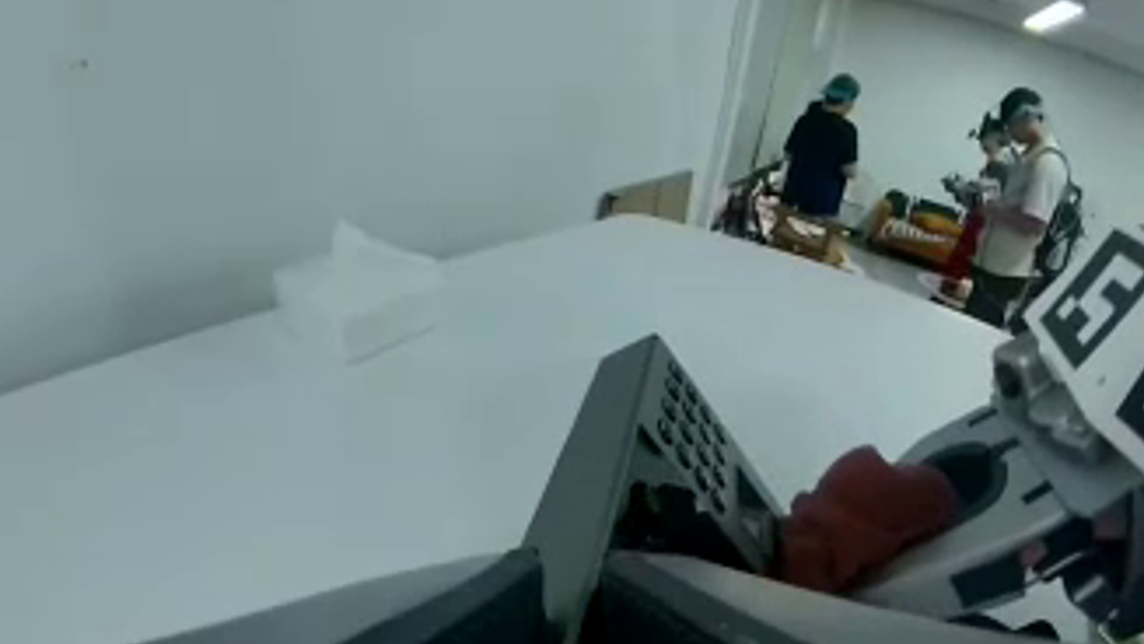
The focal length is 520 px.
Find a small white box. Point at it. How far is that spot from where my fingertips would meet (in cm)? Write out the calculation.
Where the fingertips would meet: pixel (600, 544), depth ~ 11.0 cm
Small white box: pixel (355, 302), depth ~ 35.1 cm
Forward = object depth - fingertip depth = 35.1 - 11.0 = 24.1 cm
Right of the fingertips ~ -15.3 cm
Down from the fingertips ~ -5.3 cm
Straight-line distance = sqrt(forward**2 + right**2 + down**2) = sqrt(24.1**2 + (-15.3)**2 + (-5.3)**2) = 29.0 cm
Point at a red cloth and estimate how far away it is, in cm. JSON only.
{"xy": [876, 509], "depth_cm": 19.1}
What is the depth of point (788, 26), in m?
3.13
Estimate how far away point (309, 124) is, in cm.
47.6
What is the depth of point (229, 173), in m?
0.42
